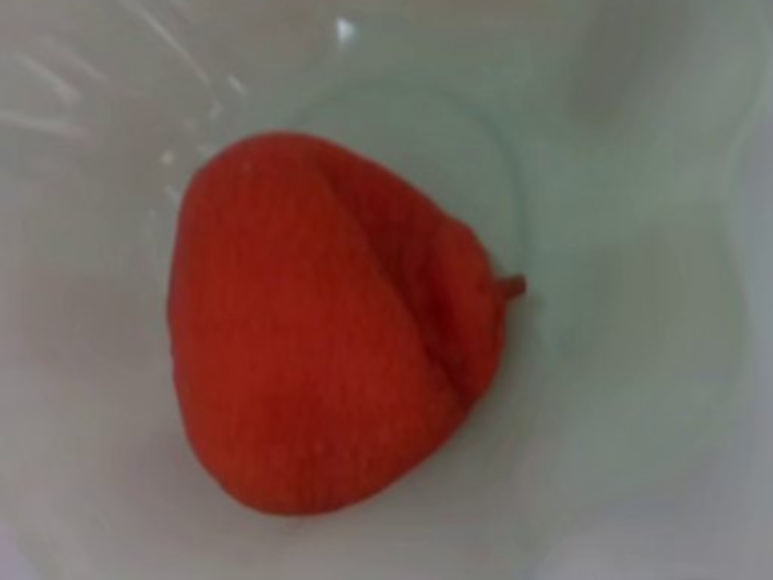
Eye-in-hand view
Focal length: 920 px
Question: Which border of the image, right or left, is farther from the fruit plate at <665, 145>?
Answer: left

Question: Hit the fruit plate at <665, 145> sideways toward the nearest side edge of the frame. Which way is that, right or left?
Answer: right

